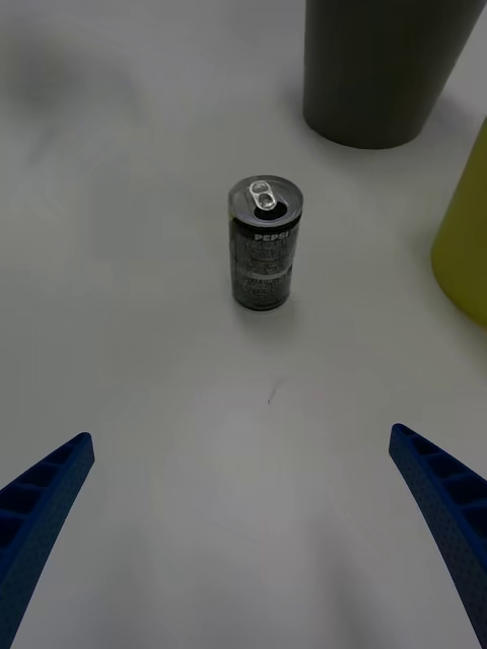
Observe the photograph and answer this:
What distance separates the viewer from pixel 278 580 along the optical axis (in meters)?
0.23

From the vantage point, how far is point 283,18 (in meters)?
0.65

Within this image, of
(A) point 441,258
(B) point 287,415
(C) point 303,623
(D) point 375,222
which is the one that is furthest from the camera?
(D) point 375,222

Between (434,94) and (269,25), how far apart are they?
357mm

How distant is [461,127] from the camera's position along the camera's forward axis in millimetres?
491

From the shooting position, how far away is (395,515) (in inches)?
10.16

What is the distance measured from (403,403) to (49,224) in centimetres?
35.7

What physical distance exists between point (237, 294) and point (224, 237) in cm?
7.9

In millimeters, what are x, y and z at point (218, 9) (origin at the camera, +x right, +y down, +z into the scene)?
(-35, -545, 673)

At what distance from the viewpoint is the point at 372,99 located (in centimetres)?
42.0

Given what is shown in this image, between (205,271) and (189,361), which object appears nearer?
(189,361)

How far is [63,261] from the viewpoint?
1.186 ft

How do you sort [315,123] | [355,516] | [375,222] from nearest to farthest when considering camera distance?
[355,516], [375,222], [315,123]

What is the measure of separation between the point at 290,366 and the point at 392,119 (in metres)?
0.32

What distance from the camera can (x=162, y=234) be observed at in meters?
0.39

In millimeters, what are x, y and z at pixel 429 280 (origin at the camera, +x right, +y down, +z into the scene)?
(176, -44, 366)

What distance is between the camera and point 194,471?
267 millimetres

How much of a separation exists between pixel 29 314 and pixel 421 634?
349 mm

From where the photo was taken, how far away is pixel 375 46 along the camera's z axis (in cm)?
37.6

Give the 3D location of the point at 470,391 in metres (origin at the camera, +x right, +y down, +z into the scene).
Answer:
(0.180, 0.050, 0.308)

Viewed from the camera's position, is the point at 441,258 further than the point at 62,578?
Yes

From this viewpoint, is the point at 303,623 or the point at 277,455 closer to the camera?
the point at 303,623

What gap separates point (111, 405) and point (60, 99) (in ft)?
1.43
